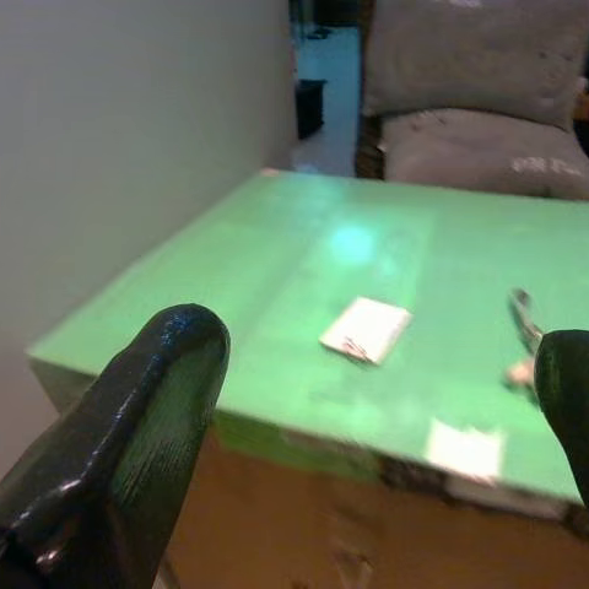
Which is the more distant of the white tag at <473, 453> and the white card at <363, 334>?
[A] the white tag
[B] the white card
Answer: [B] the white card
